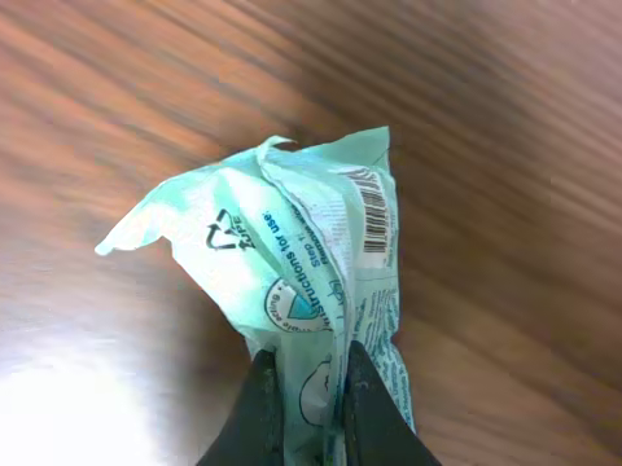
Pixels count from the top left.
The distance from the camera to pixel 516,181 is fifteen centimetres.
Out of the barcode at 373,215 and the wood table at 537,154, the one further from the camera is the wood table.
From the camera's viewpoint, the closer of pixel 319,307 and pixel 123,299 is pixel 319,307.
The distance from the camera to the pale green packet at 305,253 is nine centimetres.
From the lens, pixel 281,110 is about thirteen centimetres away.
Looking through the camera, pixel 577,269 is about sixteen centimetres away.
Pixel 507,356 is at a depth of fourteen centimetres.
